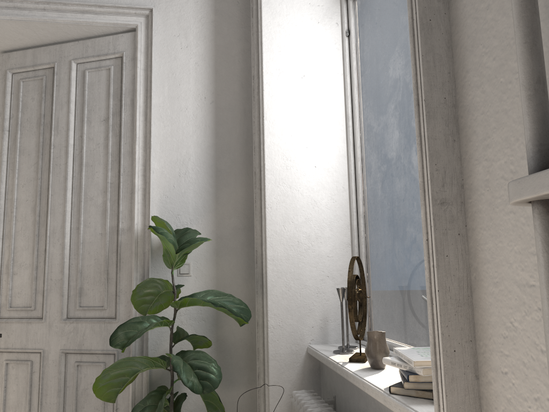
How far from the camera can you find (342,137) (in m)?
2.61

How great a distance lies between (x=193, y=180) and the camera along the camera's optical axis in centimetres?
282

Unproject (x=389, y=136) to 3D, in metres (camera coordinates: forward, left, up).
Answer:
(2.15, -0.52, 0.33)

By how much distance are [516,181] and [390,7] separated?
1.97 m

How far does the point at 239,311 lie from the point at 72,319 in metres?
1.10

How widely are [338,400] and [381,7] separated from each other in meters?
1.82

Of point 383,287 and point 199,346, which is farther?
point 199,346

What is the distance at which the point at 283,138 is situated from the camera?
2559 mm

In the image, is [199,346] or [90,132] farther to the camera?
[90,132]

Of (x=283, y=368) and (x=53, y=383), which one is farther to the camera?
(x=53, y=383)

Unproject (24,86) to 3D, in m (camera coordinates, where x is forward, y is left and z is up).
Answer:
(3.10, 1.63, 0.81)

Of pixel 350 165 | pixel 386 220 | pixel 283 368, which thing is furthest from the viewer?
pixel 350 165

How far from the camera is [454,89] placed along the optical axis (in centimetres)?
62

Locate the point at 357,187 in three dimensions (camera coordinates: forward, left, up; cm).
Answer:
(252, -44, 12)

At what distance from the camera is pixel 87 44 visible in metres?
2.99

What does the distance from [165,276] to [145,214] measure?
0.37 metres

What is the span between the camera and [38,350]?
2785 millimetres

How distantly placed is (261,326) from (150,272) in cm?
72

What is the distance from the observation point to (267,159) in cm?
253

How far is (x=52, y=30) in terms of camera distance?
2.93m

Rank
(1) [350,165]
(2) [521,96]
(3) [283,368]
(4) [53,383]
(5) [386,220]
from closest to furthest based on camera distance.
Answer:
(2) [521,96] < (5) [386,220] < (3) [283,368] < (1) [350,165] < (4) [53,383]

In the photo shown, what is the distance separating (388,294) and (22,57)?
8.99ft

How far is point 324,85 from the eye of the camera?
2640mm
